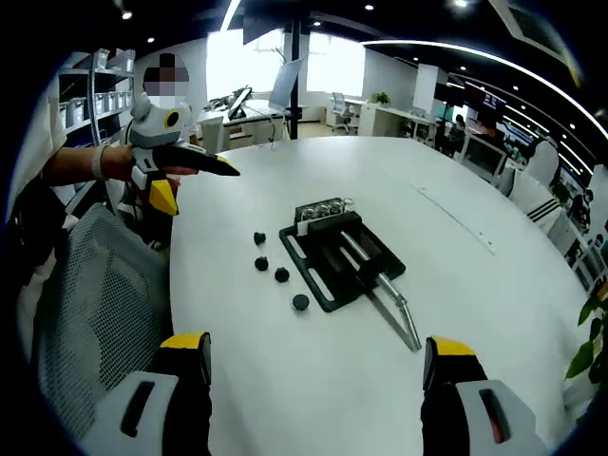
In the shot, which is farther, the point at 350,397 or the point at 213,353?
the point at 213,353

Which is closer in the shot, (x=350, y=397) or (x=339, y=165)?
(x=350, y=397)

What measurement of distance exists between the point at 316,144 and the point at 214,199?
1.406 feet

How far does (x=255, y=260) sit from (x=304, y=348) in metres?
0.126

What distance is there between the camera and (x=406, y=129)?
3.134 m

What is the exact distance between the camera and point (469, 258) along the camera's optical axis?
289 mm

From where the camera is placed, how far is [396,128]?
10.571 ft

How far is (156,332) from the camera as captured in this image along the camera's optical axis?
0.587ft

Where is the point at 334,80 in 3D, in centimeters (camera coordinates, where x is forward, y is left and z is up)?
(348.3, -49.1, 363.3)

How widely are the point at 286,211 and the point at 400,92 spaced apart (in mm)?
5614

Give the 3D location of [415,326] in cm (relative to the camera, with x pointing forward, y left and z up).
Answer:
(20.4, -12.3, -10.3)

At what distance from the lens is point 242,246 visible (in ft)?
0.929

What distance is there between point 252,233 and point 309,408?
0.829ft

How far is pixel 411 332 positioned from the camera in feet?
0.602

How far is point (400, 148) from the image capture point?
0.723 metres

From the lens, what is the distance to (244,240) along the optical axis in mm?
292

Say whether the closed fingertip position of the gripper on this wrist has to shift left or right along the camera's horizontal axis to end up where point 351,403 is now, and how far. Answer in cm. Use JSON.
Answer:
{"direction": "right", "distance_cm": 3.2}

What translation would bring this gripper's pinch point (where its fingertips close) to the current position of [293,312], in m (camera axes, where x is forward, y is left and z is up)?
(0.091, 0.027, -0.019)

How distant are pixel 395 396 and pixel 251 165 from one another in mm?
554

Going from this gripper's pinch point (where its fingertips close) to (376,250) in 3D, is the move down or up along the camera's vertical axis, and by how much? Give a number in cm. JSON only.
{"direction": "up", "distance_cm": 4.9}

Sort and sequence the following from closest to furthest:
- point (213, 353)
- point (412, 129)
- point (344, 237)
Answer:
point (213, 353) → point (344, 237) → point (412, 129)

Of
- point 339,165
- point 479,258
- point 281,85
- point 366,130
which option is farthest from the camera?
point 366,130

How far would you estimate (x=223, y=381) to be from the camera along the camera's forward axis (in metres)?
0.150

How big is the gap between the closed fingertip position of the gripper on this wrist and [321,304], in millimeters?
94

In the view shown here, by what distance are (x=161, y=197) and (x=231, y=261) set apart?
0.132 metres

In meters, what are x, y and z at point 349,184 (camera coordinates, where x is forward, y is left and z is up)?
(0.436, -0.081, 0.125)
